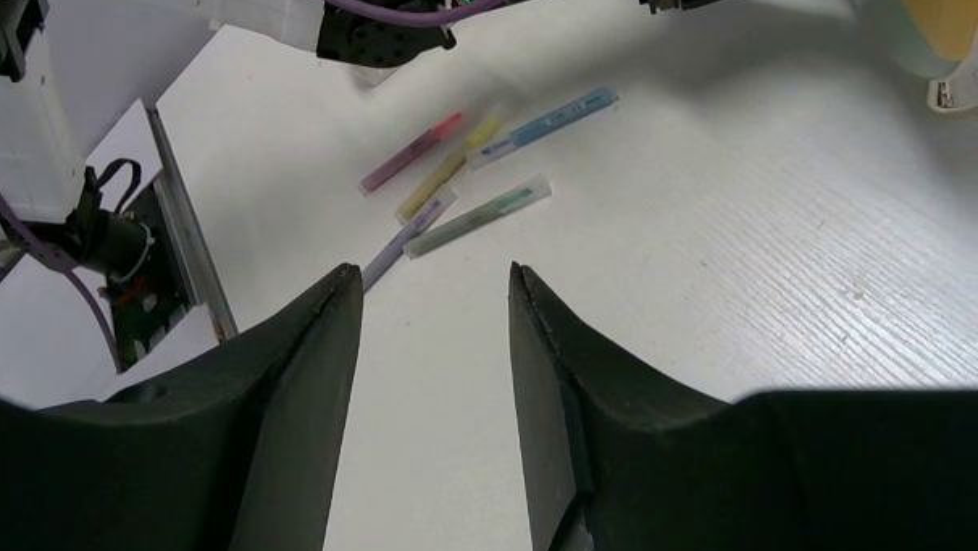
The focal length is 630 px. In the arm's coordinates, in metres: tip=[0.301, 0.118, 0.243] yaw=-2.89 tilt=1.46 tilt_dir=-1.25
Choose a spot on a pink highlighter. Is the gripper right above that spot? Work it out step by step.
Pink highlighter: at (426, 141)
Going straight down, the gripper lands at: (686, 448)
Error right in the image ≈ -0.160 m
Error up in the image ≈ 0.249 m
Image right, in the arm's axes = (cos(yaw), sin(yaw)) = (cos(-2.89), sin(-2.89)) = (-0.969, -0.249)
Image up, in the arm's axes = (-sin(yaw), cos(yaw)) = (0.249, -0.969)
Move = error right * image right + error up * image up = -0.160 * (-0.969, -0.249) + 0.249 * (0.249, -0.969) = (0.217, -0.201) m
New position = tip + move = (0.301, 0.118) + (0.217, -0.201) = (0.518, -0.083) m
Distance to move = sqrt(0.217^2 + (-0.201)^2) = 0.296 m
Lined up (within 0.02 m)? 0.296 >= 0.02, so no
